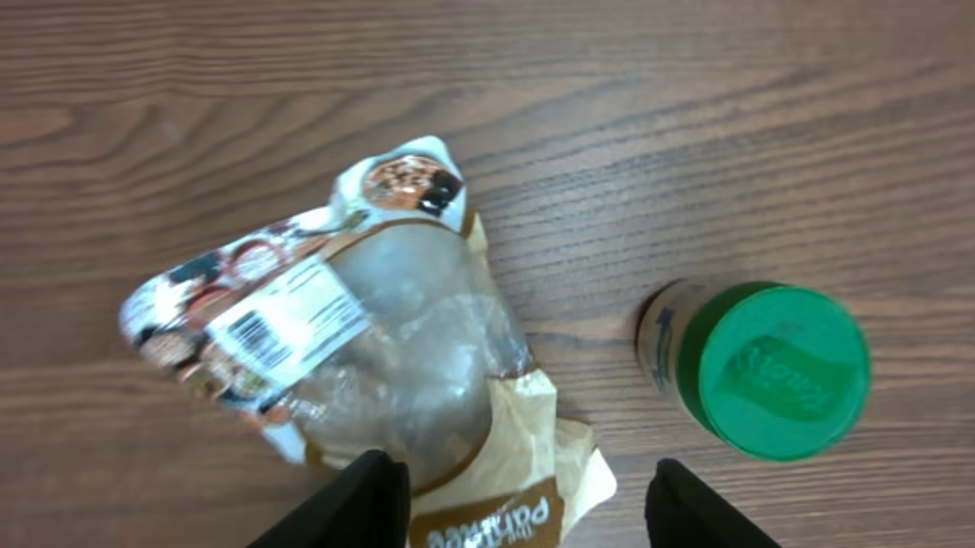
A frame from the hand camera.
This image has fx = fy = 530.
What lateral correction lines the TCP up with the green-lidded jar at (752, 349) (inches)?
Right 3.3 inches

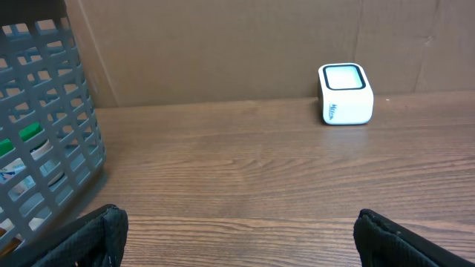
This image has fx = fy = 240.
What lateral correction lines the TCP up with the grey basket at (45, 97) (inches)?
Left 8.5 inches

